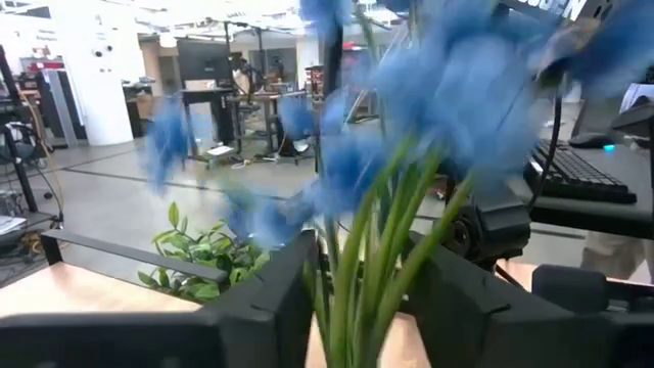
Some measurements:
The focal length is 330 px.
Guess how far the surface at (172, 42) is from the lens.
1: 15.3 ft 2: 33.2 ft
1: 15.3 ft

am i right that the surface at (25, 149) is further from camera than the surface at (162, 38)
1: Yes 2: No
2: No

Give me the range from the camera to the surface at (261, 16).
1: 8.6 ft 2: 15.2 ft 3: 26.8 ft
2: 15.2 ft

